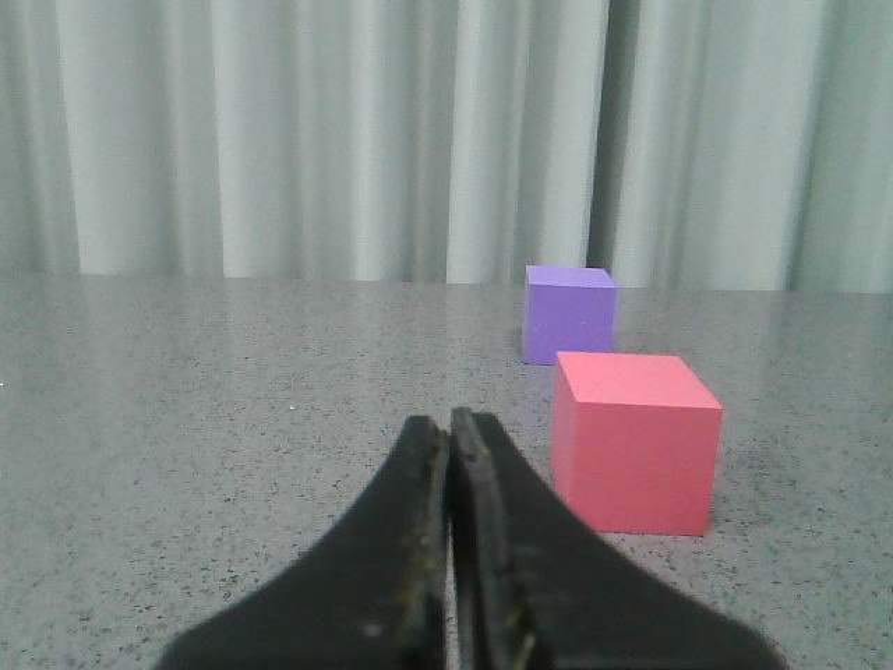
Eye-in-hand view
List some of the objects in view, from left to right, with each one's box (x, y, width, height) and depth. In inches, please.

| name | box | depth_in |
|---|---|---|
| white curtain | [0, 0, 893, 292] | 28.3 |
| purple cube | [523, 265, 94, 99] | 18.8 |
| red cube | [551, 352, 172, 183] | 11.2 |

